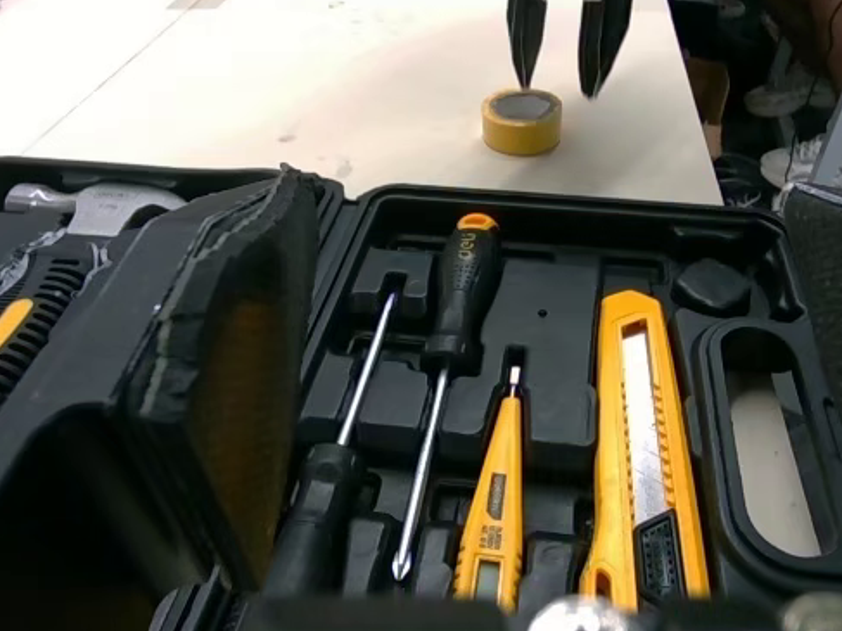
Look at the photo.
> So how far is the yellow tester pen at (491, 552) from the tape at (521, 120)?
24.4 cm
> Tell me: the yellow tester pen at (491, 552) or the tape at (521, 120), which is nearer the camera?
the yellow tester pen
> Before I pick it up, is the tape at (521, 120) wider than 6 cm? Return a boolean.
false
